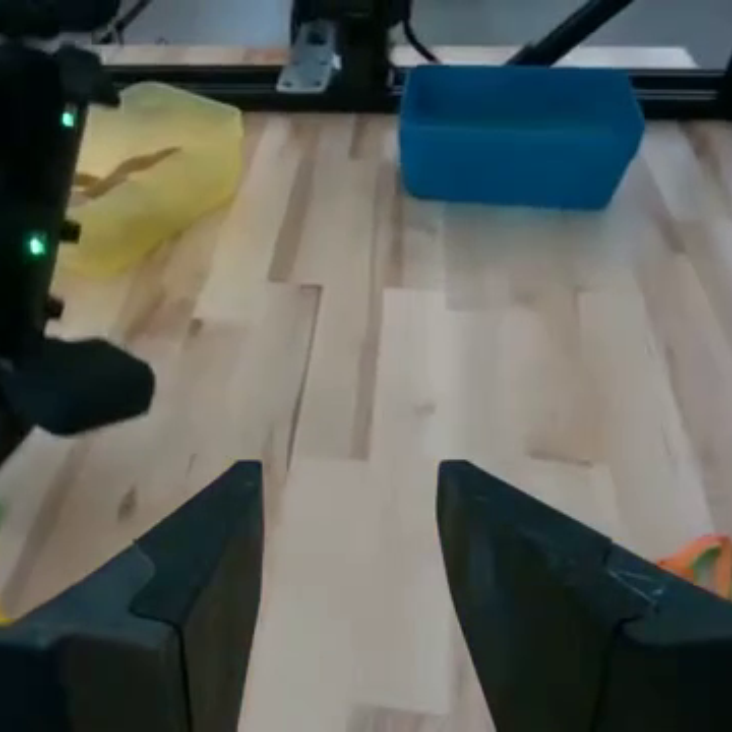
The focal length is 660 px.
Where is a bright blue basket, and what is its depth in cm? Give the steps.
Pixel: (519, 133)
Endpoints: (398, 132), (638, 141)
Size in pixels = √((638 − 398)² + (141 − 132)²) = 240 px
Real size ≈ 17.8 cm
Depth = focal length × real size / size in pixels = 660 × 17.8 / 240 = 49.0 cm
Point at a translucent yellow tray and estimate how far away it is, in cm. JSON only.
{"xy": [157, 173], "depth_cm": 49.9}
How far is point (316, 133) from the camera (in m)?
0.649
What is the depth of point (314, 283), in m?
0.486
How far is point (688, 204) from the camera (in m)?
0.533
